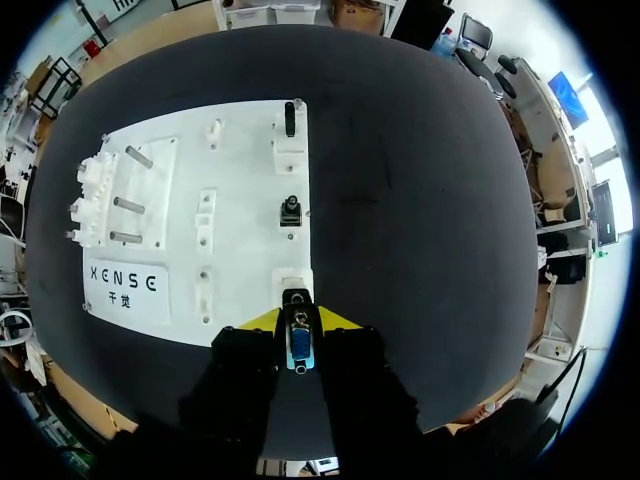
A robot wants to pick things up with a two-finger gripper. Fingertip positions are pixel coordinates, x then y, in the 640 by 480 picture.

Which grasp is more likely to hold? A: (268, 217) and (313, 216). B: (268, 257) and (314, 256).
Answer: A

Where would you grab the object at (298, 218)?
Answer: [[269, 215], [312, 216]]

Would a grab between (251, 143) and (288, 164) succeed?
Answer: No

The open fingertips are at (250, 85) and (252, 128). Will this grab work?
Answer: No

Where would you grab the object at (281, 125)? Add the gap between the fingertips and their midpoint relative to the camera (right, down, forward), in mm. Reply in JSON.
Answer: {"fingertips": [[260, 130], [318, 129]], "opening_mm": 50, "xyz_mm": [-16, -90, 168]}

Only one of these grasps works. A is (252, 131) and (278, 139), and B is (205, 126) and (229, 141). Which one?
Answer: B

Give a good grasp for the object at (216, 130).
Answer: [[203, 131], [228, 140]]

